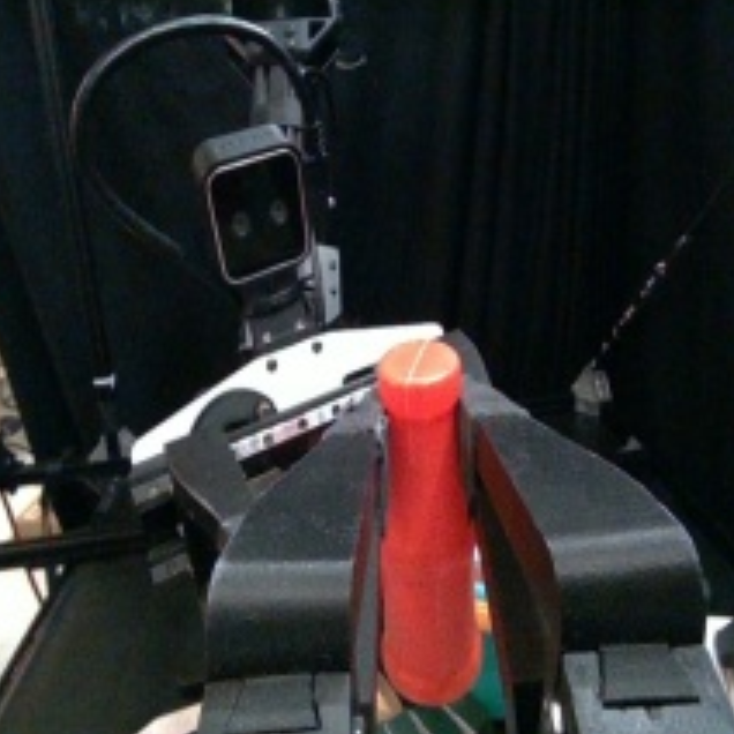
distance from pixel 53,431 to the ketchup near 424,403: 0.855 metres
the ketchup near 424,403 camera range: 0.122 metres
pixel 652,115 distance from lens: 0.617 metres
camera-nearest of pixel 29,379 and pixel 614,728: pixel 614,728
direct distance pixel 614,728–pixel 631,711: 0.003 metres
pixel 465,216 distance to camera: 0.739 metres
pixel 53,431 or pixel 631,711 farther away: pixel 53,431
